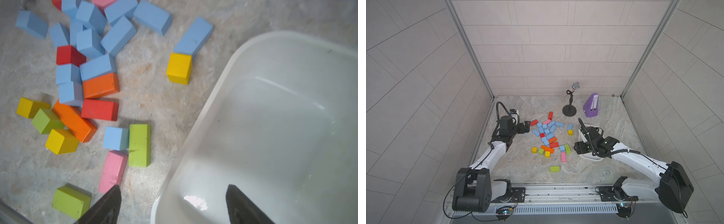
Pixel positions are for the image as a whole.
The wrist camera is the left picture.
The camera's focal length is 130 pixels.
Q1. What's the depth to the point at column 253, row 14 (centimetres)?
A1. 19.5

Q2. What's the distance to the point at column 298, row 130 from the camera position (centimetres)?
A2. 16.6

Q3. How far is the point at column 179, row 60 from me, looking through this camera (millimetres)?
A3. 181

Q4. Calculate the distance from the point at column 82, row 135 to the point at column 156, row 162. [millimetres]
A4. 137

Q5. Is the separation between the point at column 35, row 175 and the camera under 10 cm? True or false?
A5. false

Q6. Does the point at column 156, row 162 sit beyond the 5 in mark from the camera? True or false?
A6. true

